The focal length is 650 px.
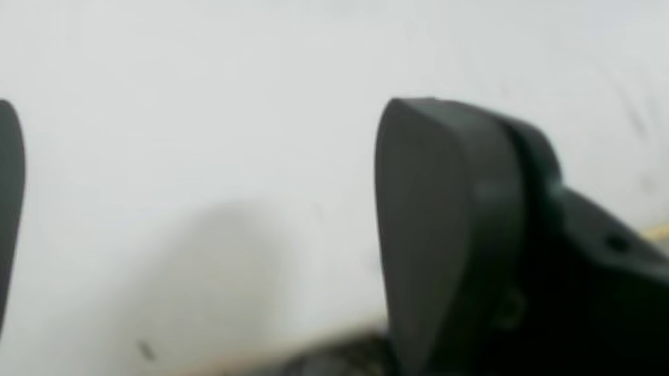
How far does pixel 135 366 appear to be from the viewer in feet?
0.446

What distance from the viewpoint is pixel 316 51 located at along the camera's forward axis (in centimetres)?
14.1

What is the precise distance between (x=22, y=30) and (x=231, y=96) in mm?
50

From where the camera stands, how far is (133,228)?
5.35 inches

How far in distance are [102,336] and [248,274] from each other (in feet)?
0.113

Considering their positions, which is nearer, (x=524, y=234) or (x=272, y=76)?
(x=524, y=234)

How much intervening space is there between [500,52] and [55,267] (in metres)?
0.106

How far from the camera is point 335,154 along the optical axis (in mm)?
140

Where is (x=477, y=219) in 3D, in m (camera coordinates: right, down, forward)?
(0.015, 0.003, 0.077)

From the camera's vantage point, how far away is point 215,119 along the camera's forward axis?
14.0 cm

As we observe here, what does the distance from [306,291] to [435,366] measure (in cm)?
5.7

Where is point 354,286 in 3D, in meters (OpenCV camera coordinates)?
(0.004, 0.021, 0.140)

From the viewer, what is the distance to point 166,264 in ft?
0.446

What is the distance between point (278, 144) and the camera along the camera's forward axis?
5.49 inches

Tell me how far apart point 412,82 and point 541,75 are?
27 mm

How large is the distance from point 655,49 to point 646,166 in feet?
0.081

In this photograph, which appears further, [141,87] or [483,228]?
[141,87]

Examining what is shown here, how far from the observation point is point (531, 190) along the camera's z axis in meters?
0.078

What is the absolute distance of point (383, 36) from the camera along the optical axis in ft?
0.470

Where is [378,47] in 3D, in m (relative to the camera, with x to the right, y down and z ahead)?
(0.009, -0.030, 0.143)
